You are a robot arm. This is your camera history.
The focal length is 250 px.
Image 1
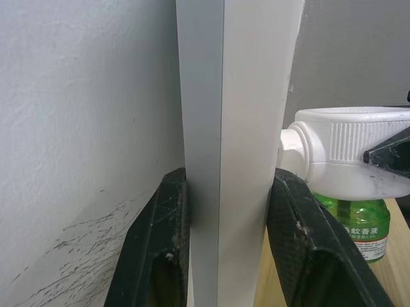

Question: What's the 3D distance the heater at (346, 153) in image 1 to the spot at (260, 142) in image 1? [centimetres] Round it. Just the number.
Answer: 5

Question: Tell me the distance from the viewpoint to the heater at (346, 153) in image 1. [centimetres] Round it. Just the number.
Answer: 10

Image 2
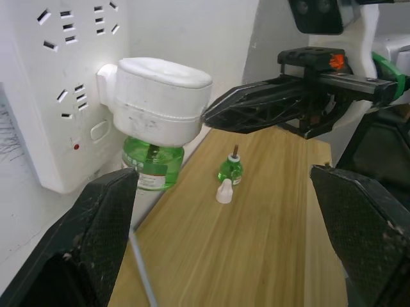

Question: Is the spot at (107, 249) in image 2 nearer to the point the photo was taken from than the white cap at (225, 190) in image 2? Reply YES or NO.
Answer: YES

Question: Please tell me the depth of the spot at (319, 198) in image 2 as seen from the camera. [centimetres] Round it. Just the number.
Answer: 10

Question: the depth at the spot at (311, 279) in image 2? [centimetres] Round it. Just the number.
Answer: 32

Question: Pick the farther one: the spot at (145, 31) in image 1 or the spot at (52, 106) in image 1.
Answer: spot at (145, 31) in image 1

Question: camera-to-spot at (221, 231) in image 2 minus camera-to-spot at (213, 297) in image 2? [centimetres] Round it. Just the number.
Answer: 7

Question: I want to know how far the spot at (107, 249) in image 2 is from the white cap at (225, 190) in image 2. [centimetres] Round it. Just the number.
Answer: 33

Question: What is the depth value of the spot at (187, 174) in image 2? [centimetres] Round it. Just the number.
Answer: 45

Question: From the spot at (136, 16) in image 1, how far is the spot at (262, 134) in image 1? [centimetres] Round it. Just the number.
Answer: 6

